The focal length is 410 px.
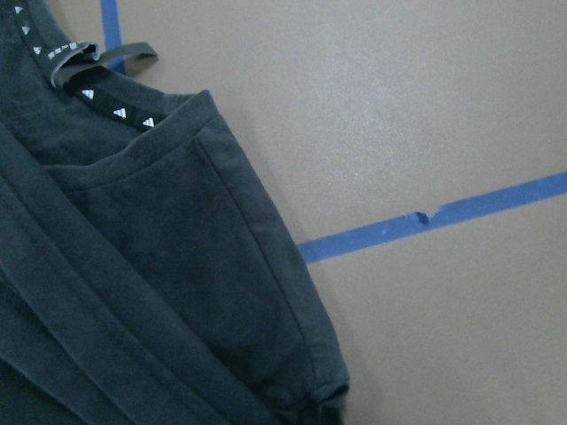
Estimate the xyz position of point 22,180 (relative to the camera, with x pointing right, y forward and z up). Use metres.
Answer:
(-0.120, 0.187, 0.014)

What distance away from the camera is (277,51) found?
0.233 m

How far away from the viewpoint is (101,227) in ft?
0.610

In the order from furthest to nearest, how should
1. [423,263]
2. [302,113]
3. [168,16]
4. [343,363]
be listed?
[168,16]
[302,113]
[423,263]
[343,363]

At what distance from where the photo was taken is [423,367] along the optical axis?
16.3cm

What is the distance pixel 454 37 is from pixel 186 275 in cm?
19.1

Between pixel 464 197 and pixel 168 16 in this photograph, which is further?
pixel 168 16

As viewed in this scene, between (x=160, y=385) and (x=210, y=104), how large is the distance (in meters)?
0.126

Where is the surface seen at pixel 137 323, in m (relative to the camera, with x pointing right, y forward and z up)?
(-0.059, 0.165, -0.045)

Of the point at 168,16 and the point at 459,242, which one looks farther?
the point at 168,16

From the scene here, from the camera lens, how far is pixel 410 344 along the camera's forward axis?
0.167 metres

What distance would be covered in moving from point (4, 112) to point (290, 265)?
0.592ft

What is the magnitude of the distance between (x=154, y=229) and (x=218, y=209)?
30 mm

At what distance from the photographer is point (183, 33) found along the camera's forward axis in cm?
24.4

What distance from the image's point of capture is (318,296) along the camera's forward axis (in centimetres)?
16.7

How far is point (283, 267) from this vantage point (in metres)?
0.169

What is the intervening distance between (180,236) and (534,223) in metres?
0.158

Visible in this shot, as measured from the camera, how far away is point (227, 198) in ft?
0.594

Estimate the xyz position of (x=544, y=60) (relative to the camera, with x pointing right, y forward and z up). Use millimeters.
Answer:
(138, 216, 80)

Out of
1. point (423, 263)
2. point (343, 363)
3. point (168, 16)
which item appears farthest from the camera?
point (168, 16)

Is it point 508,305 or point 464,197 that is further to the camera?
point 464,197

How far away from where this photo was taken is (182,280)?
0.577 ft

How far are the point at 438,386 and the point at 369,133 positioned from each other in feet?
0.391
